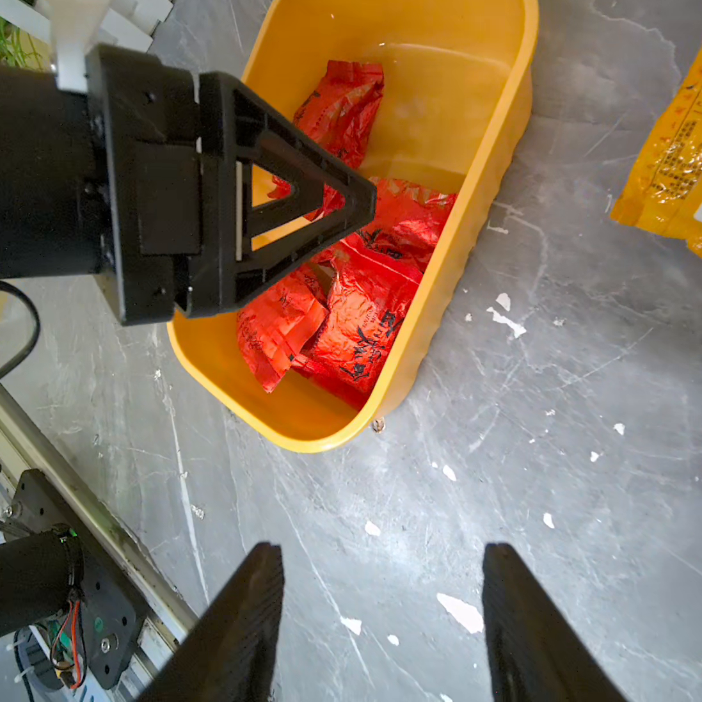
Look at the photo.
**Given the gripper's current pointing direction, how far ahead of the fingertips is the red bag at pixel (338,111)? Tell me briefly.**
Roughly 21.9 cm ahead of the tips.

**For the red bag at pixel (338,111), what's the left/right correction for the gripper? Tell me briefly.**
2.4 cm to the left, more or less.

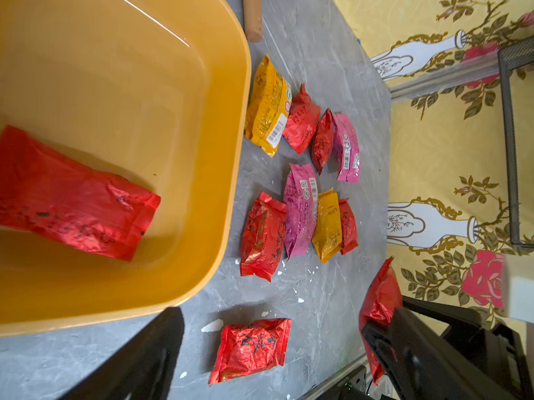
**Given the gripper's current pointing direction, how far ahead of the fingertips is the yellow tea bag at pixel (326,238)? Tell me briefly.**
Roughly 23.7 cm ahead of the tips.

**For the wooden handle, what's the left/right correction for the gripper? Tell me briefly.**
3.6 cm to the left, more or less.

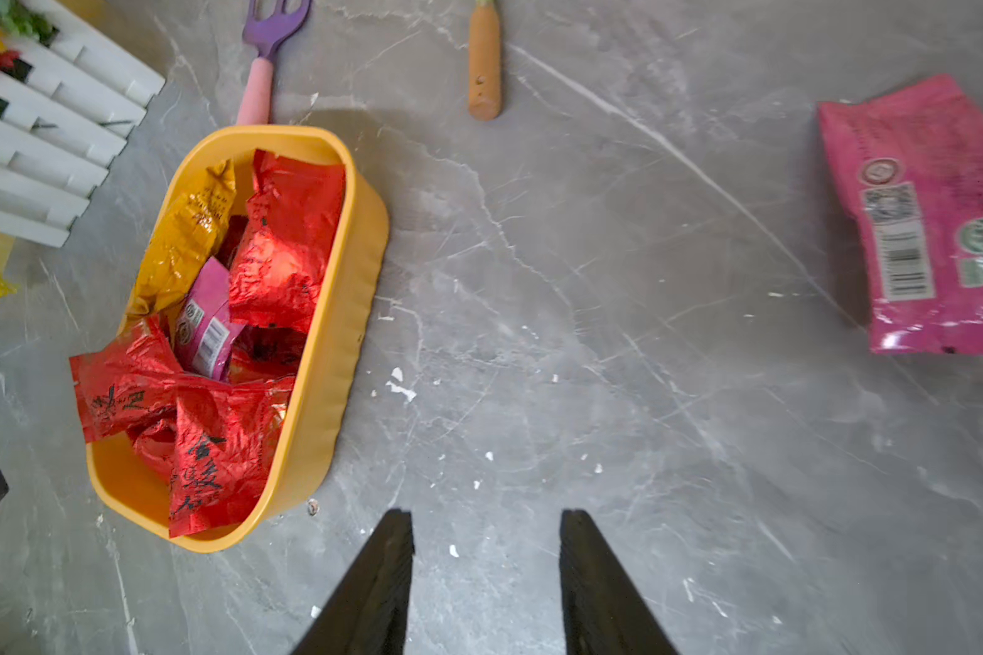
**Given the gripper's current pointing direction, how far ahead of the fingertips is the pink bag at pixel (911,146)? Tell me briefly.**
Roughly 14.7 cm ahead of the tips.

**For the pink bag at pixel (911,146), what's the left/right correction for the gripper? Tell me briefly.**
20.4 cm to the right, more or less.

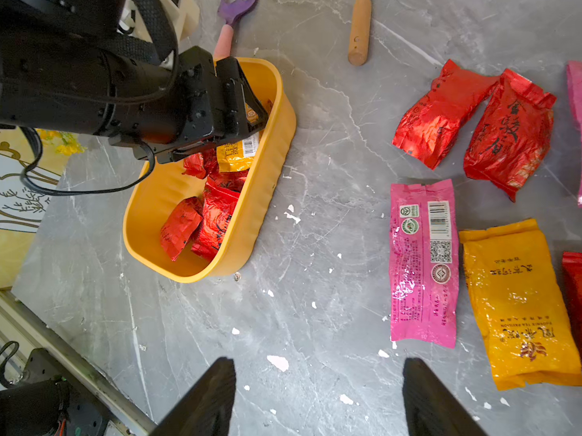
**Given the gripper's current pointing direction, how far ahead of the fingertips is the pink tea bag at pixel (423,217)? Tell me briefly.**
Roughly 14.5 cm ahead of the tips.

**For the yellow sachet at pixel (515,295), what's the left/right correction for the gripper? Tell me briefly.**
14.7 cm to the right, more or less.

